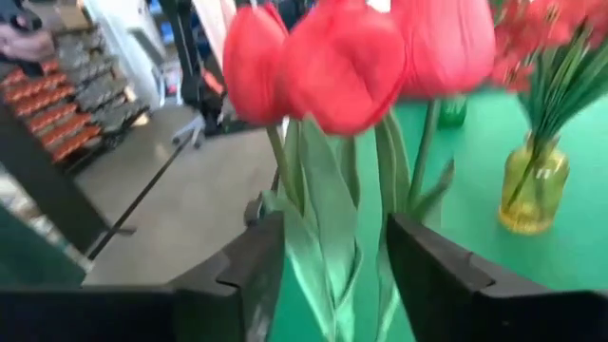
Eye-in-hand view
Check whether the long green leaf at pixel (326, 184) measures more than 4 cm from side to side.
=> Nope
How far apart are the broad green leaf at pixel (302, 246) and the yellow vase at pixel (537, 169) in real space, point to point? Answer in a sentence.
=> In the real scene, the broad green leaf at pixel (302, 246) and the yellow vase at pixel (537, 169) are separated by 36.3 cm, point to point.
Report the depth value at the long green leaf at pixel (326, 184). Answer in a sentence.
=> The long green leaf at pixel (326, 184) has a depth from the camera of 11.5 cm.
